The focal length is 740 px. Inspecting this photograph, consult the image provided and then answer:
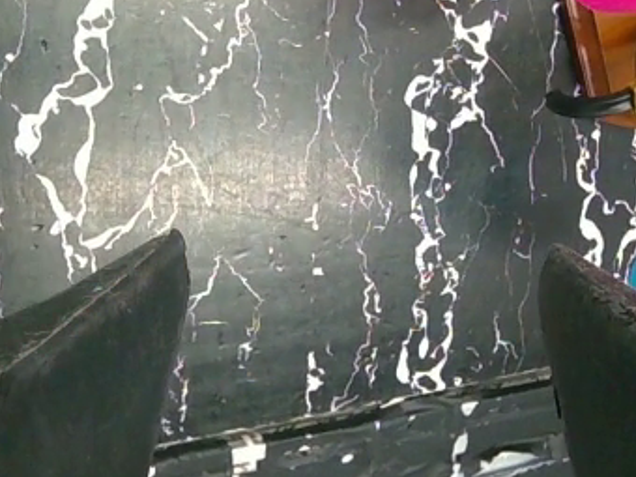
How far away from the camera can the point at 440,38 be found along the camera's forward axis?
42.8 cm

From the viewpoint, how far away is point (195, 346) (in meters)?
0.43

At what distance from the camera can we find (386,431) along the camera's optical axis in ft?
1.66

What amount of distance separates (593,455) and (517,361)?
434 millimetres

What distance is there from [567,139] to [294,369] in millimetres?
237

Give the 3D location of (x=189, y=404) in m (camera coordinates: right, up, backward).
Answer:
(-0.073, -0.095, -0.442)

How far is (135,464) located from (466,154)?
1.209 ft

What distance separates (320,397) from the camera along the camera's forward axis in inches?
18.72

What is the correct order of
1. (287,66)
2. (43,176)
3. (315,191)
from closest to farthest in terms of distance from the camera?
(43,176)
(287,66)
(315,191)

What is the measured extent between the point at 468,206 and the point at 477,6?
0.419 ft

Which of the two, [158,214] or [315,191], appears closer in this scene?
[158,214]

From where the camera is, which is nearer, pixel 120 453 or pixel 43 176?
pixel 120 453

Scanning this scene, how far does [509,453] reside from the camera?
0.56 metres

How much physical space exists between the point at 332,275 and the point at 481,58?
16.3 centimetres

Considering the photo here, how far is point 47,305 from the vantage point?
110mm

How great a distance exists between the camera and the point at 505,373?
53.0cm

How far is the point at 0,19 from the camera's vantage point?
1.119ft

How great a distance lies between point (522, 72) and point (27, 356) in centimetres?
42.1

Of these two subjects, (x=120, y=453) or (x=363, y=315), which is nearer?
(x=120, y=453)

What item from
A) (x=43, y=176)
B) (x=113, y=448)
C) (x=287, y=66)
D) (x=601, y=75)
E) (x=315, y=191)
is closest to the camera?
(x=113, y=448)

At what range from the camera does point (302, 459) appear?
0.49 meters

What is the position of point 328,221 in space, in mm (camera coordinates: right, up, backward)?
(7, 11, -438)

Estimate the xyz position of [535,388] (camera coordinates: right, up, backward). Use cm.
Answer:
(16.2, -11.0, -54.5)
